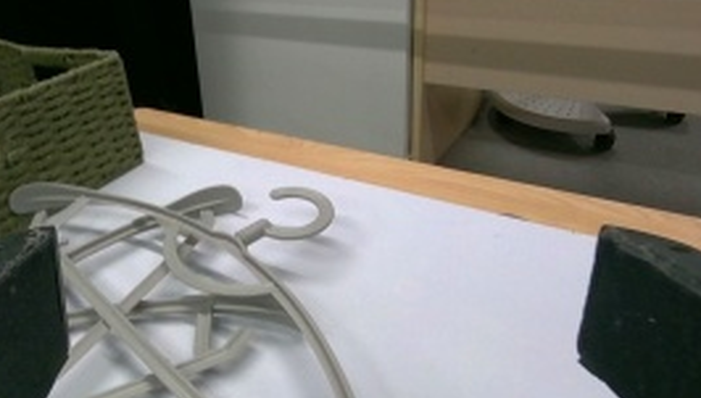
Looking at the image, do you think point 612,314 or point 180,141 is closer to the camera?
point 612,314

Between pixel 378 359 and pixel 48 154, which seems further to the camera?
pixel 48 154

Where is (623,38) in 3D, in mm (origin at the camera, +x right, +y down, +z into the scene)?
(585, -348, 1341)

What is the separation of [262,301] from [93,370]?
116 mm

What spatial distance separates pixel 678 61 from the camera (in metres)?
1.315

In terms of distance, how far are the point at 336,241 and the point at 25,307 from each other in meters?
0.388

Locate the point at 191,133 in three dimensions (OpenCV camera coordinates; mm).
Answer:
(-193, -80, 676)

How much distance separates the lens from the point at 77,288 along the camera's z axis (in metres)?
0.374

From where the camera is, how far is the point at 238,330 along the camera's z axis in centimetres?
35.5

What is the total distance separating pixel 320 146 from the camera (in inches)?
25.25

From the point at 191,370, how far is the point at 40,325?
265 mm

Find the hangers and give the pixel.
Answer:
(201,280)

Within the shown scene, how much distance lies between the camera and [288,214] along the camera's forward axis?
0.499 m

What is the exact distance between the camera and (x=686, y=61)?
130.8cm

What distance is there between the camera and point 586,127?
1.848 meters

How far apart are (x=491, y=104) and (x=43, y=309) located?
2.080 meters

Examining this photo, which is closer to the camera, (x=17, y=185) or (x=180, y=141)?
(x=17, y=185)

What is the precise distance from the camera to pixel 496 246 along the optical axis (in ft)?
1.477
